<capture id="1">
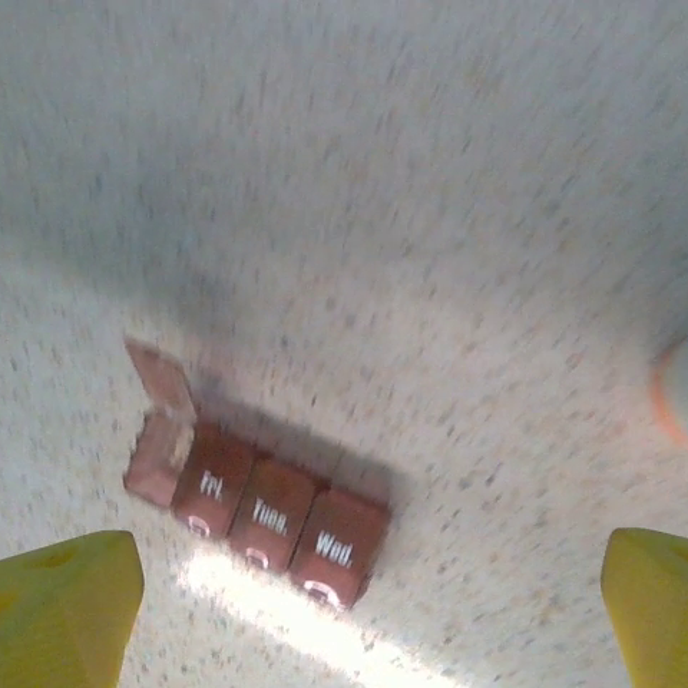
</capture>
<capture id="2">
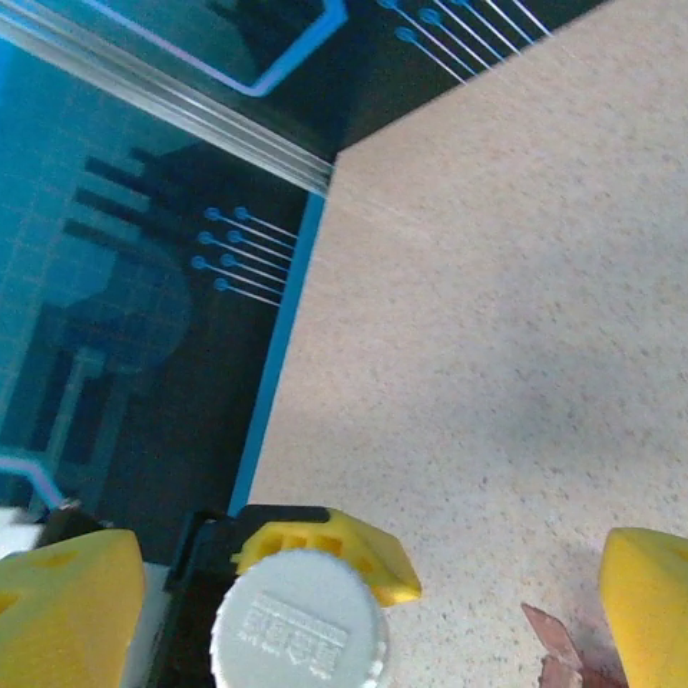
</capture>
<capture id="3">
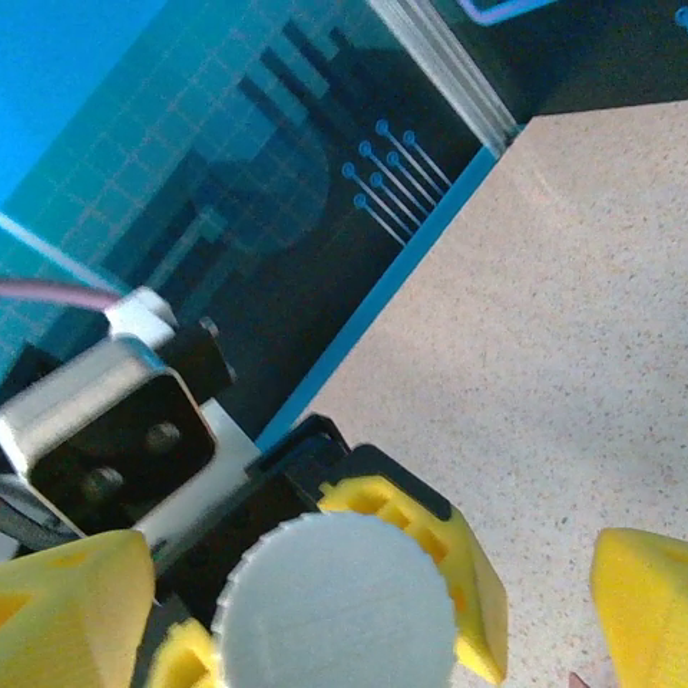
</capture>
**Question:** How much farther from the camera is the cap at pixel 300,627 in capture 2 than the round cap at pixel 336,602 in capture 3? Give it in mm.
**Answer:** 38 mm

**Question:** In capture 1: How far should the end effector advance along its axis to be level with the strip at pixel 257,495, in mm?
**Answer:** 105 mm

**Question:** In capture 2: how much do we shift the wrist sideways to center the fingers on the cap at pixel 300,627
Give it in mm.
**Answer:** 16 mm to the left

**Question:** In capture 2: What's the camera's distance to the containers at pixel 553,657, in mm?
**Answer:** 318 mm

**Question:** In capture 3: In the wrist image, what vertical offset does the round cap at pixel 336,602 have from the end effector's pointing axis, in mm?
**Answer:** 8 mm down

